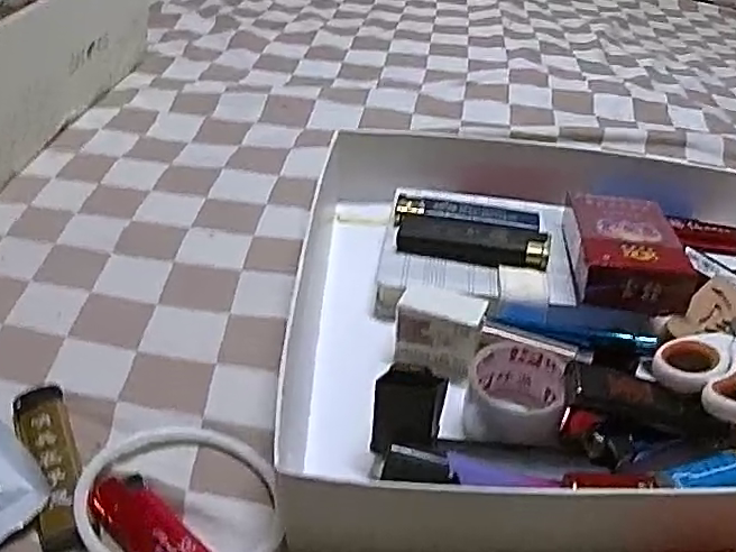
Q1. I'm about to grab the tape roll at pixel (512, 386). How wide is it?
Options: 1.8 centimetres | 4.0 centimetres | 2.7 centimetres | 1.2 centimetres
A1. 4.0 centimetres

Q2. Compare the tape roll at pixel (512, 386) with the red lighter at pixel (138, 518): which one is closer to the camera?
Options: the red lighter | the tape roll
A2. the red lighter

Q3. I need the actual distance from the shallow white tray at pixel (331, 503) to the tape roll at pixel (512, 386), not the on-screen one.
Options: 17.9 centimetres | 9.7 centimetres
A3. 9.7 centimetres

